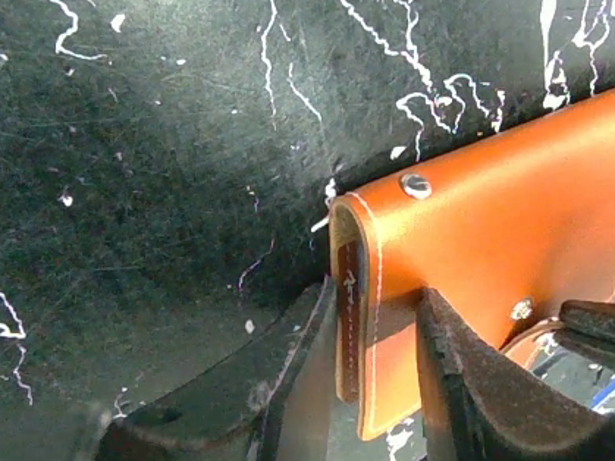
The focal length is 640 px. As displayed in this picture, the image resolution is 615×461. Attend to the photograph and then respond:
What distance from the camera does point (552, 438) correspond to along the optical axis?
3.9 cm

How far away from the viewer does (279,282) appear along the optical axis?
0.464 feet

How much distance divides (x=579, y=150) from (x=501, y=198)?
1.06 inches

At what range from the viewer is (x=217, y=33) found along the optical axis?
103mm

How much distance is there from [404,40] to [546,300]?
9.3 centimetres

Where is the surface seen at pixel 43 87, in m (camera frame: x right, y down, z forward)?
(-0.037, -0.020, 0.095)

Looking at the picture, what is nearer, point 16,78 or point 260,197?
point 16,78

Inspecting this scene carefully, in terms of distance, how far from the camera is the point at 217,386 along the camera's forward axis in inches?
3.42

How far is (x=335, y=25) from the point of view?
0.114 meters

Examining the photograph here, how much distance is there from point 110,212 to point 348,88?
49 mm

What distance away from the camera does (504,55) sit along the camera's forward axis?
0.141m

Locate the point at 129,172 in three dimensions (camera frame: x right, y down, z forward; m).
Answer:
(-0.029, -0.010, 0.109)

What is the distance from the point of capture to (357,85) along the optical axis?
0.405 feet

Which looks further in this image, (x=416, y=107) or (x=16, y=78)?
(x=416, y=107)

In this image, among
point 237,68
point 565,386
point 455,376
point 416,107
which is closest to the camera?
point 455,376

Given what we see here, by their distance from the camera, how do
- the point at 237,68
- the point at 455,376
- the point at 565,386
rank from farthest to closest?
the point at 565,386 > the point at 237,68 > the point at 455,376

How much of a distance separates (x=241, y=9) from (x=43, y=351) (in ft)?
0.228

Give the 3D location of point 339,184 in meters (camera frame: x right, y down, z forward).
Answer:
(0.007, -0.010, 0.135)

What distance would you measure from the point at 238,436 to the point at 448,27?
0.097 m

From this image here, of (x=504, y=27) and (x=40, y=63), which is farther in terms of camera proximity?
(x=504, y=27)

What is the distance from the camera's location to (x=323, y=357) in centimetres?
12.4

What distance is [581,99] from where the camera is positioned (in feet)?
0.544

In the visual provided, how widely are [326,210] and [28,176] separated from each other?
0.059m
